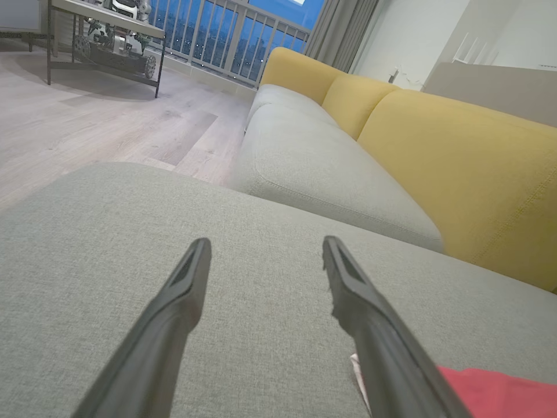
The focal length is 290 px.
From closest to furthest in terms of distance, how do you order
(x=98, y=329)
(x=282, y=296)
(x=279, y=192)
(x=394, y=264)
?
(x=98, y=329) → (x=282, y=296) → (x=394, y=264) → (x=279, y=192)

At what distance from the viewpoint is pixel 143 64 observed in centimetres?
222.9

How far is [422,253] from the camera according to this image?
487mm

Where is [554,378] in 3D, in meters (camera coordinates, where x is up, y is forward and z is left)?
(-0.195, 0.324, -0.318)

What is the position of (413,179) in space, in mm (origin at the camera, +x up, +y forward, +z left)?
(103, 1000, -466)

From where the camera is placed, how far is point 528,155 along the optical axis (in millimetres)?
661

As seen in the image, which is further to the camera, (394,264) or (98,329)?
(394,264)

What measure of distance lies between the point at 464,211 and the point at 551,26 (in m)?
1.25

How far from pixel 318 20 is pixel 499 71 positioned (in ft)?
7.59

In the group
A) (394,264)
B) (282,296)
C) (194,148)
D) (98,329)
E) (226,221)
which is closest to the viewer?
(98,329)

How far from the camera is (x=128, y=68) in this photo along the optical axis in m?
2.16

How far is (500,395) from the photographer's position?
24.3 cm

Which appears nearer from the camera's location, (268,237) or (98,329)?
(98,329)

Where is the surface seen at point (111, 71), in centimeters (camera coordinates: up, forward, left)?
(100.2, 194.1, 121.4)

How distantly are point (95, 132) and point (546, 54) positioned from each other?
81.49 inches

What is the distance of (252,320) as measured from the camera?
0.24 meters

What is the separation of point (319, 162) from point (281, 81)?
6.188 feet

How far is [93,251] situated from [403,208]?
71.1cm

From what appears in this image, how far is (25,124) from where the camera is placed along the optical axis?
1.05m

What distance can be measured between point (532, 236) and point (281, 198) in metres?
0.58

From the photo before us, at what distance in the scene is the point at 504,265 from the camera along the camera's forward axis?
703 mm

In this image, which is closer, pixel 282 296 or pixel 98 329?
pixel 98 329

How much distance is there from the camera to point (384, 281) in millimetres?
366
